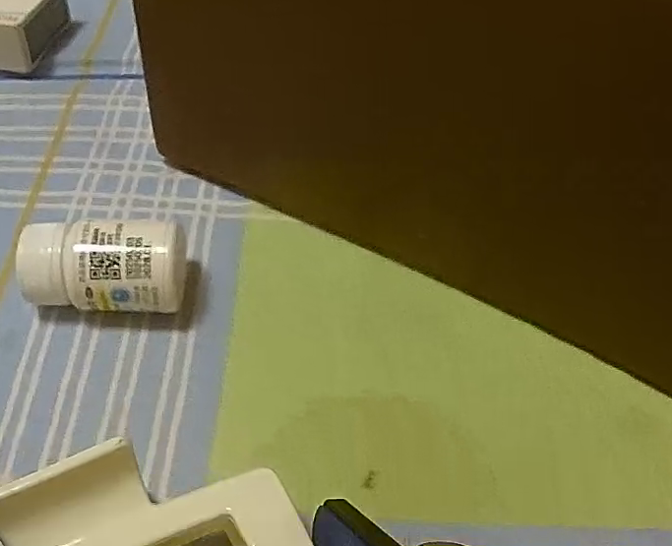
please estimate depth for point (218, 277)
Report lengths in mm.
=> 229
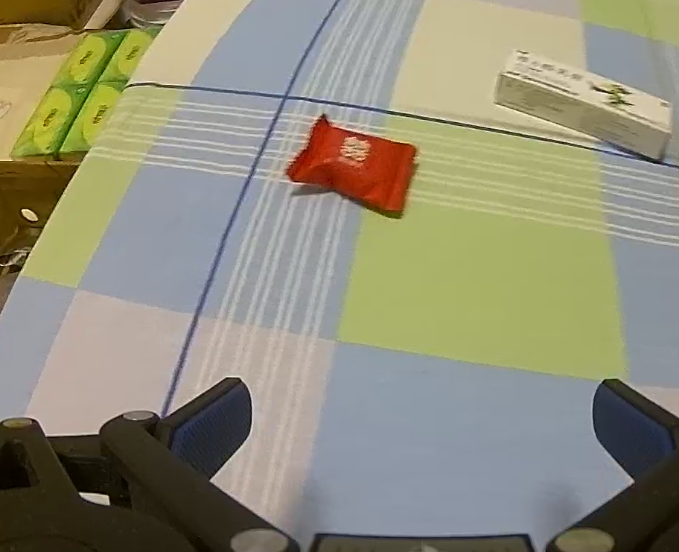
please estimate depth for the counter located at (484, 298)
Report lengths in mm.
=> 283
